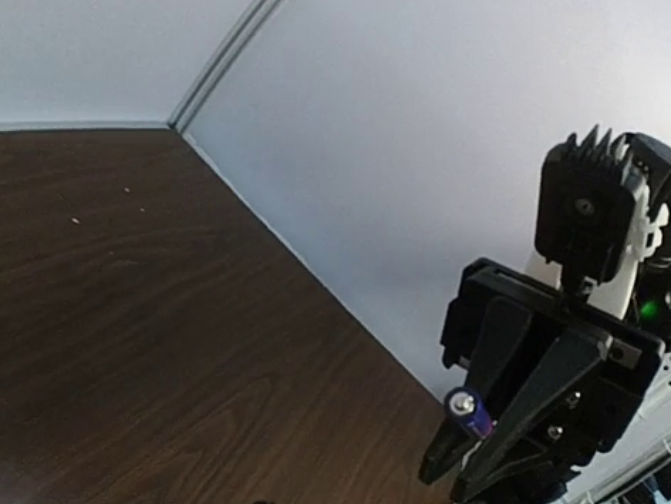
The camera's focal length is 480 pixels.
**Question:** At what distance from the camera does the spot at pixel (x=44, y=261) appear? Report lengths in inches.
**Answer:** approximately 15.5 inches

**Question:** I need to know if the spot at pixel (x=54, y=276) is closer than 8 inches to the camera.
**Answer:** no

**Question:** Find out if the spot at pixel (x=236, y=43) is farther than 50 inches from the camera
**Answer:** no

